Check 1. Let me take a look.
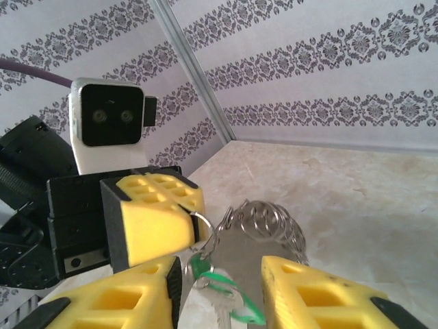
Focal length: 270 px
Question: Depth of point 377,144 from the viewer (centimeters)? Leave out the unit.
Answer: 56.2

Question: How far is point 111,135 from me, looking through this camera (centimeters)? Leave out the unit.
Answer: 18.7

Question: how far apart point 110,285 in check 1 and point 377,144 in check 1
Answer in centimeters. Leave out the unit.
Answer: 61.7

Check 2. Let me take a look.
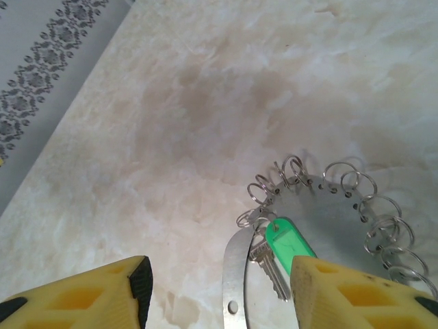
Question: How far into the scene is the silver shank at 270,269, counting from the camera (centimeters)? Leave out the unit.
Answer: 19.4

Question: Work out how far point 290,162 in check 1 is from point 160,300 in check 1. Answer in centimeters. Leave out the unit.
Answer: 61.2

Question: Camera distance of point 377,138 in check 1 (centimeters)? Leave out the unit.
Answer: 55.8

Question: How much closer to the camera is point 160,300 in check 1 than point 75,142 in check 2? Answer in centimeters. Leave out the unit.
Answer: 42.0

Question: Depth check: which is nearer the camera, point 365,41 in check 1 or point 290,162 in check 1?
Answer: point 365,41 in check 1

